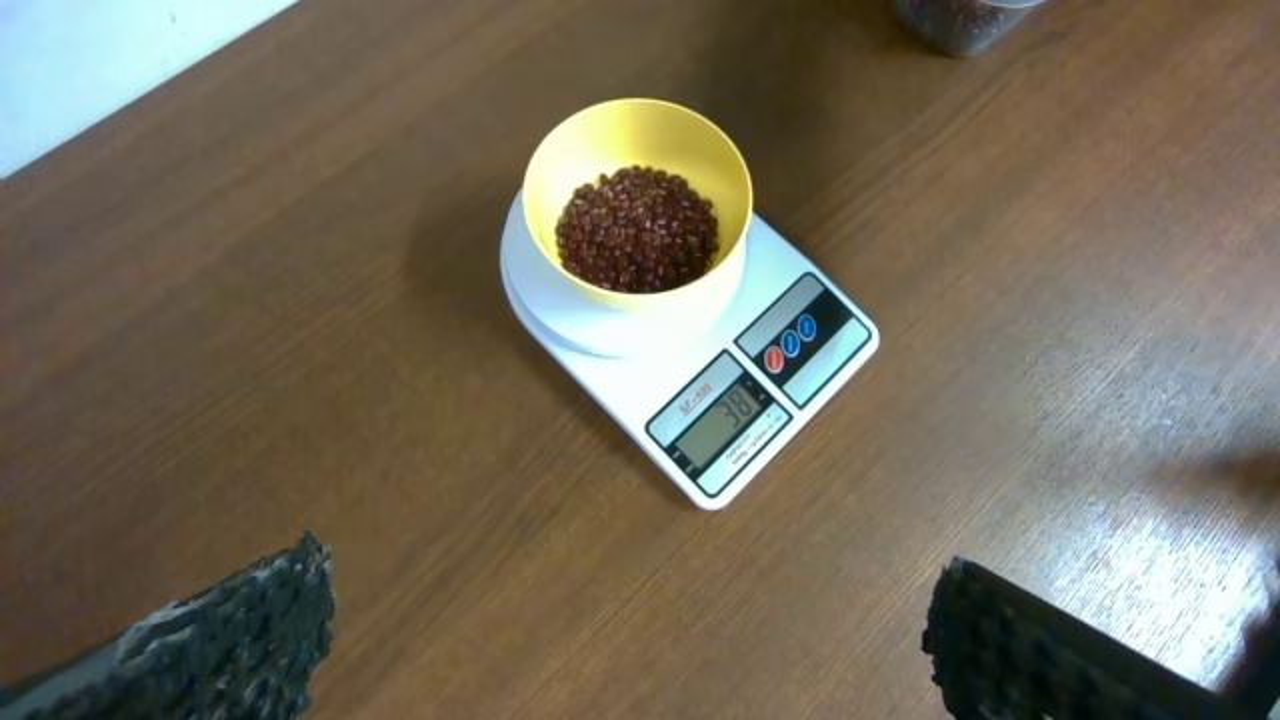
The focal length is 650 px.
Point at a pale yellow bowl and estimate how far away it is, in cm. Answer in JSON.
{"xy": [651, 133], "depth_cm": 37.4}
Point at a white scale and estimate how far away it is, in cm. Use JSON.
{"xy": [713, 387], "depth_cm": 37.1}
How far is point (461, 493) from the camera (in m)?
0.372
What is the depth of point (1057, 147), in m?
0.457
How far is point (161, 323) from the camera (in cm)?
40.5
